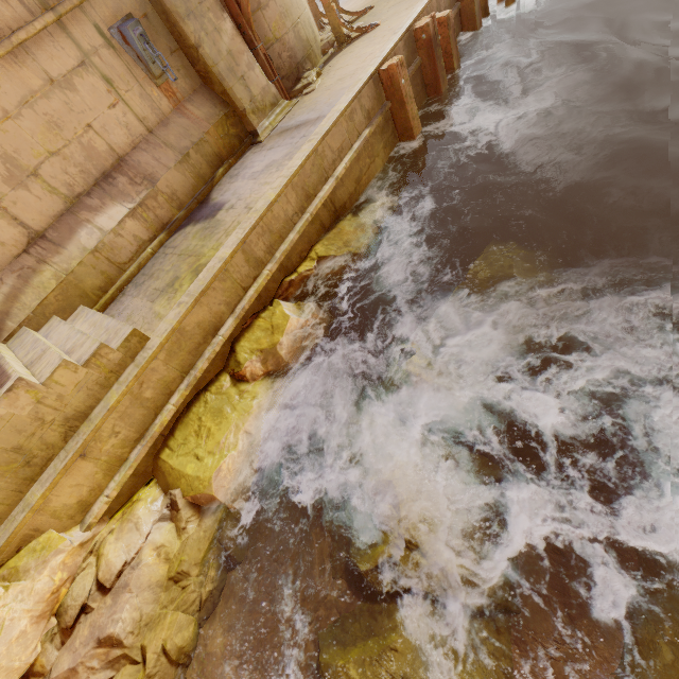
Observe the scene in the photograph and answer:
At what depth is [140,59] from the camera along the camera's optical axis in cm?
608

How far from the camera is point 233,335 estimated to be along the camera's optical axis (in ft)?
17.9

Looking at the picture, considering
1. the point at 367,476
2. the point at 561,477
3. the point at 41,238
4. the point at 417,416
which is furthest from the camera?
the point at 41,238

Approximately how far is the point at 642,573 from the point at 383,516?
2254 mm

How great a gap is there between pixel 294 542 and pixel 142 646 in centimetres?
187

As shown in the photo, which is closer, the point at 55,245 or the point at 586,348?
the point at 586,348

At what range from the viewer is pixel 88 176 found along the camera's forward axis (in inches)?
231

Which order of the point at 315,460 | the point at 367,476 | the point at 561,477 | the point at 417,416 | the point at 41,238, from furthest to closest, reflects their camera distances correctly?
the point at 41,238 > the point at 315,460 > the point at 417,416 > the point at 367,476 > the point at 561,477

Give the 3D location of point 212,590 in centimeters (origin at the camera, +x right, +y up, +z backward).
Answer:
(-150, -297, -402)

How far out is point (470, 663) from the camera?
2916mm

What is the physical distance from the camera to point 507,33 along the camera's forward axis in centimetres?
973

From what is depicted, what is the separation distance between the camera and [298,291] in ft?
20.3

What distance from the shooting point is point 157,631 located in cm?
374

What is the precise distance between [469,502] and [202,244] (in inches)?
213

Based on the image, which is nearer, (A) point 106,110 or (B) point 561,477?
(B) point 561,477

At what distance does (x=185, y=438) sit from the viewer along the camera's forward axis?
482 centimetres

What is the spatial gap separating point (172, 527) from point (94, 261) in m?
4.53

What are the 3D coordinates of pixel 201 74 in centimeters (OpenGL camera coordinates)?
(-280, 536, -688)

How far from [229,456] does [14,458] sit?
2.30m

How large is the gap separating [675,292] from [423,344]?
3.26 m

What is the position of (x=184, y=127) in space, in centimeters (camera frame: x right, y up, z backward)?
(-307, 418, -671)

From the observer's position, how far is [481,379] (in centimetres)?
428
